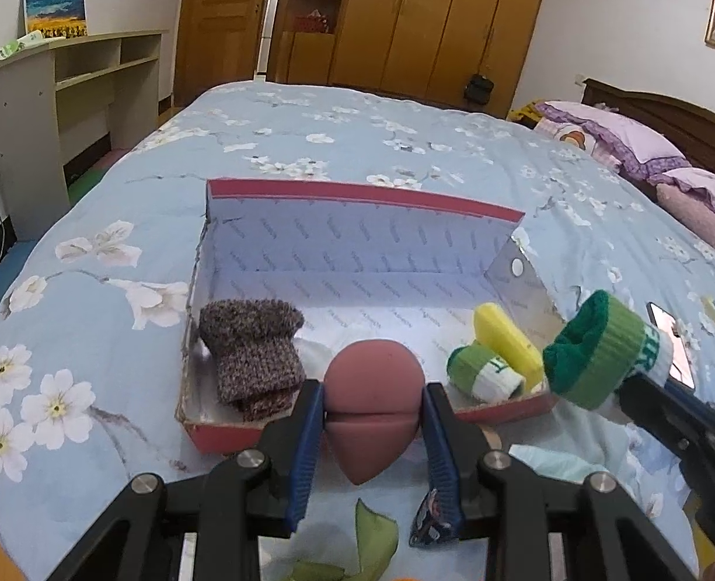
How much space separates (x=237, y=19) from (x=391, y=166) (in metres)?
2.90

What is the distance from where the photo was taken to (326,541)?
0.17 m

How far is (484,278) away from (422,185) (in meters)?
0.22

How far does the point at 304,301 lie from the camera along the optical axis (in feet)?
0.96

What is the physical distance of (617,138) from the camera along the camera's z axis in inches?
41.33

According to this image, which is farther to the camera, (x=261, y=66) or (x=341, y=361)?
(x=261, y=66)

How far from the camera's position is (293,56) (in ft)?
8.28

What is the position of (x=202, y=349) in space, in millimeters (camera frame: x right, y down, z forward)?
(-111, 42, 237)

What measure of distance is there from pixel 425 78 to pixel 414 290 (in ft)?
9.62

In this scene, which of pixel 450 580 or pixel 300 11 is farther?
pixel 300 11

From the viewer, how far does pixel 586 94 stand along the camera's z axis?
1.81 metres

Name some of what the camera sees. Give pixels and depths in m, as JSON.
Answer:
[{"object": "smooth printed cotton bedspread", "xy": [325, 133], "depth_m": 0.678}, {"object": "cardboard box", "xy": [360, 250], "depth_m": 0.318}]

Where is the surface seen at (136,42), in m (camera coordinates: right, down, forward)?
(-1.212, -1.349, 1.311)

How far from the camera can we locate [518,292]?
1.047 ft

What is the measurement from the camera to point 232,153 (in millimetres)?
512

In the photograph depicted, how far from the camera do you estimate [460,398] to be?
24.5 cm

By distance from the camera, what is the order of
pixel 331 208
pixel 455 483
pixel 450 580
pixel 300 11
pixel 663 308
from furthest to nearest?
pixel 300 11 → pixel 663 308 → pixel 331 208 → pixel 450 580 → pixel 455 483

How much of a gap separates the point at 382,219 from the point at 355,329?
0.307 feet
